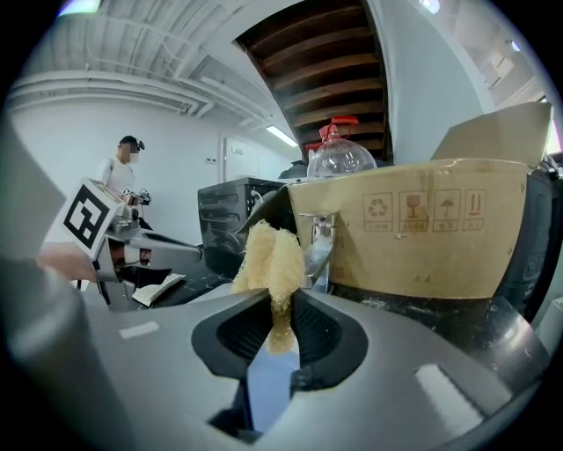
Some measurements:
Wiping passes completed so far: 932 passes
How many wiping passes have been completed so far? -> So far, 932 wiping passes have been completed.
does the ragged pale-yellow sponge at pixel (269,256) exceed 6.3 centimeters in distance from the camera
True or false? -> true
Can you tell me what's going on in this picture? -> A gripper holds a ragged pale-yellow object near a cardboard box on a dark surface, while a person in a cap stands in the background of a white-walled room.
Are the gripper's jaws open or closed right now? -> The gripper looks closed around a pale-yellow, spongy object.
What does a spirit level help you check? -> Whether a surface is level or plumb.
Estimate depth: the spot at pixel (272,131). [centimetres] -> It's about 253 centimeters away.
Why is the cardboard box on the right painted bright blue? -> It isn't blue; it's plain brown.
